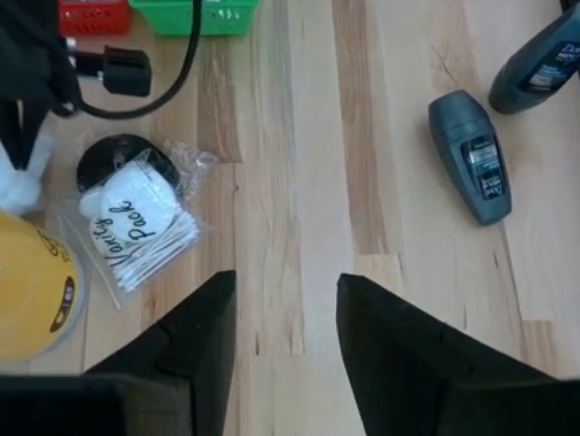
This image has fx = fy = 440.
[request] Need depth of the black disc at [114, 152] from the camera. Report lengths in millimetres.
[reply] 363 millimetres
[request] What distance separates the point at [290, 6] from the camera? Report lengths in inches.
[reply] 17.0 inches
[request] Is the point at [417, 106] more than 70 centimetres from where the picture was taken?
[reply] no
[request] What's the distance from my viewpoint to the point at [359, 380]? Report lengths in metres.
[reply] 0.091 metres
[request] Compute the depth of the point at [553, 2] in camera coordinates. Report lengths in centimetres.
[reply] 45.4 centimetres
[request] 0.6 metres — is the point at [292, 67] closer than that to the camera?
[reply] yes
